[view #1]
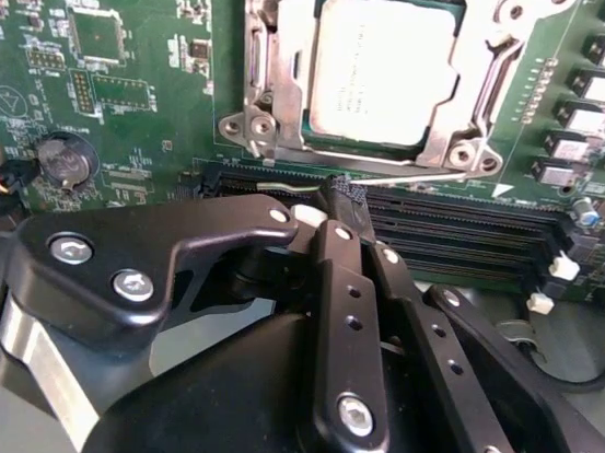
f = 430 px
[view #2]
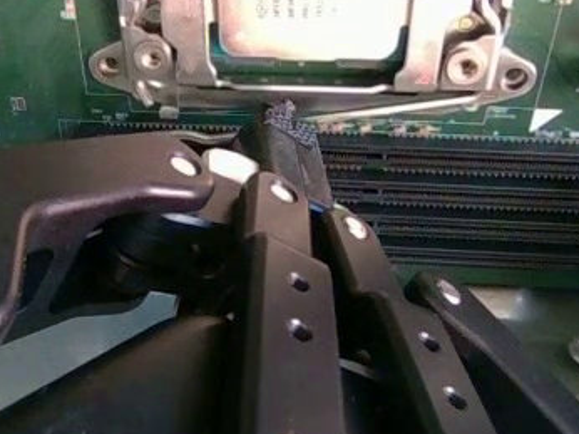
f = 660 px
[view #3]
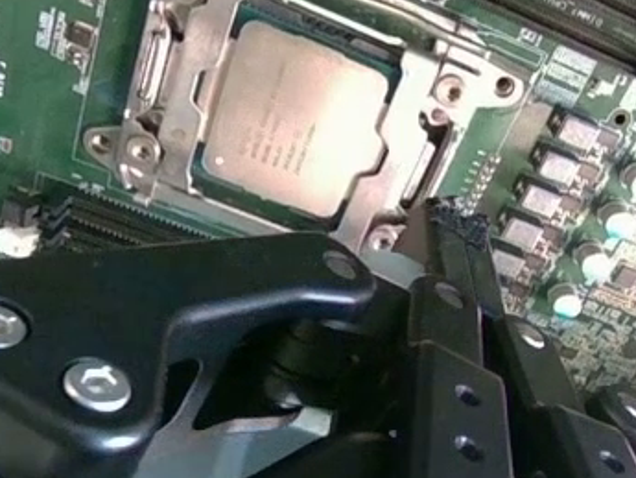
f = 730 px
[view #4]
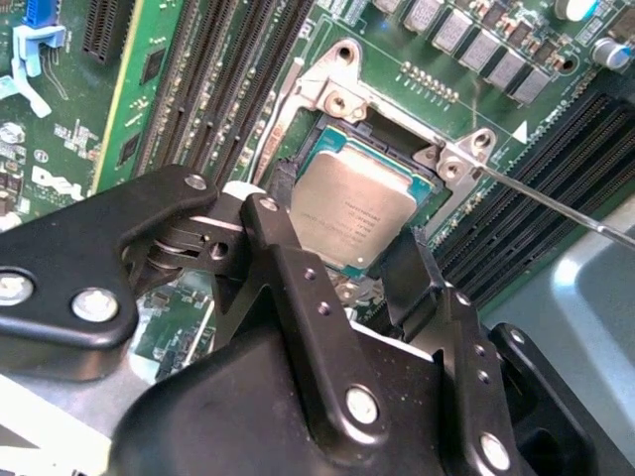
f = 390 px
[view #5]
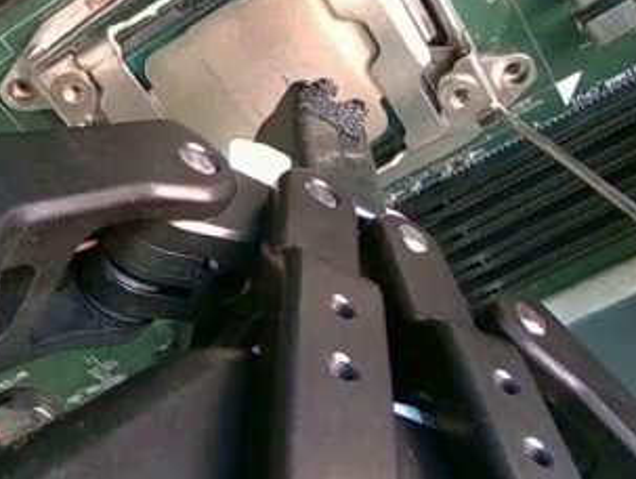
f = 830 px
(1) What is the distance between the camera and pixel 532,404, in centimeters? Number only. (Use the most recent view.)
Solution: 9.5
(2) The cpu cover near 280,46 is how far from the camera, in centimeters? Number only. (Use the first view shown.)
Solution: 13.2
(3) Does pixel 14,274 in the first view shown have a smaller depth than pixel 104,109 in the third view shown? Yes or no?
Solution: Yes
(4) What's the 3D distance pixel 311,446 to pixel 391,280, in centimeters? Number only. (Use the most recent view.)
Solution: 4.5
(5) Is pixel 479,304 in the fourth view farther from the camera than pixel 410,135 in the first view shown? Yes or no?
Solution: Yes
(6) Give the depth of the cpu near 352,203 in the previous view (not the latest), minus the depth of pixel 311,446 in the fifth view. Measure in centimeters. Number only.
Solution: 7.2
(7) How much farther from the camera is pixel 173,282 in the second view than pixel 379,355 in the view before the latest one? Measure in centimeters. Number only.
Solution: 3.0
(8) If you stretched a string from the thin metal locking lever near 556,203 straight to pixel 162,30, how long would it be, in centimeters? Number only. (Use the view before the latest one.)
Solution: 11.7
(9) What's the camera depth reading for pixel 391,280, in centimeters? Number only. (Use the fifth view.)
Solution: 11.5
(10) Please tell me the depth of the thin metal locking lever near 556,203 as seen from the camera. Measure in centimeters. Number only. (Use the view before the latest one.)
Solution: 10.5
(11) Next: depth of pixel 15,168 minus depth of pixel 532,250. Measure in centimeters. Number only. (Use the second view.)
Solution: -9.1
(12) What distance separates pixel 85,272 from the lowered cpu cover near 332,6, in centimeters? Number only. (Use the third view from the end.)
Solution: 11.6
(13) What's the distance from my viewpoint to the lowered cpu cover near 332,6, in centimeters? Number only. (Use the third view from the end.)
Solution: 18.2
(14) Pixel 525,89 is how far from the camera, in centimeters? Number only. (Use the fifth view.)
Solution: 18.8
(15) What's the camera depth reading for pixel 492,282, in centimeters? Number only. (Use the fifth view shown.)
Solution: 21.6
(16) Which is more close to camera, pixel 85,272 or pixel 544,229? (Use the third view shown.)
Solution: pixel 85,272
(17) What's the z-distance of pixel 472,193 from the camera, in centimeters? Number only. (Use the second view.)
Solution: 17.0
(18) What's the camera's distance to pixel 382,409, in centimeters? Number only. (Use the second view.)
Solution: 8.9
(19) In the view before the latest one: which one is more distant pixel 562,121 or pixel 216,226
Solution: pixel 562,121
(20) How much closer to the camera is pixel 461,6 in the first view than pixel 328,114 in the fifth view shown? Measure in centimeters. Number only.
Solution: 3.2
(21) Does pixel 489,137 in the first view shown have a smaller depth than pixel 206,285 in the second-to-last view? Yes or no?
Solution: Yes
